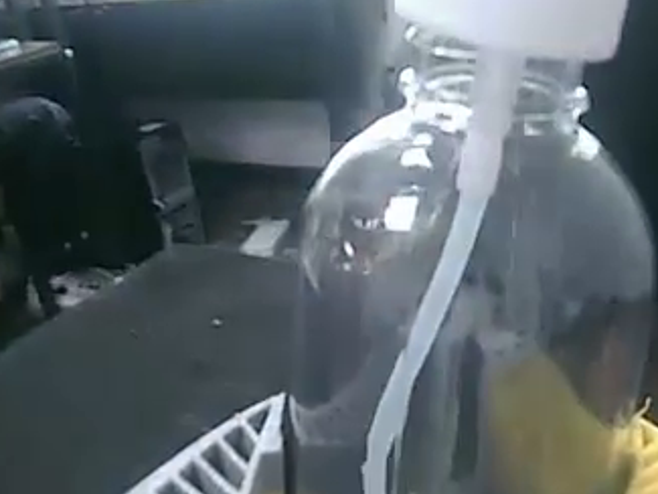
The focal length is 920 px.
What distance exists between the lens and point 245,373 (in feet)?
1.513

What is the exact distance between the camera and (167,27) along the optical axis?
2.180 m

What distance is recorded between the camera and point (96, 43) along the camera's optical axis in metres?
2.221

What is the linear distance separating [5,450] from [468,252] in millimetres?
386

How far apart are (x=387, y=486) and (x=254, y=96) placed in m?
2.097

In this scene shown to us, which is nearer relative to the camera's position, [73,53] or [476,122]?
[476,122]

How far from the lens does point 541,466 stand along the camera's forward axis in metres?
0.099

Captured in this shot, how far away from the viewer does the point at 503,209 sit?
93mm

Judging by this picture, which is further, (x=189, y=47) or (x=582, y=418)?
(x=189, y=47)

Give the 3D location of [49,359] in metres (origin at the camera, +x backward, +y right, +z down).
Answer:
(-0.504, -0.148, 0.060)

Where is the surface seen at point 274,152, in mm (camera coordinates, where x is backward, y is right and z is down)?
(-2241, -131, -227)

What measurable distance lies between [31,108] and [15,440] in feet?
4.961

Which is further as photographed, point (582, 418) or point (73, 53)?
point (73, 53)

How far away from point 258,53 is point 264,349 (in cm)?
169.8

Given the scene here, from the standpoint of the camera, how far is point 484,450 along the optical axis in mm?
98

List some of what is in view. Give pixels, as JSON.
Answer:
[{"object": "clear bottle", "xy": [468, 294]}]

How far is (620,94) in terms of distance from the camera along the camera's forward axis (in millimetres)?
583

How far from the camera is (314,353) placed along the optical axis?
0.349 ft
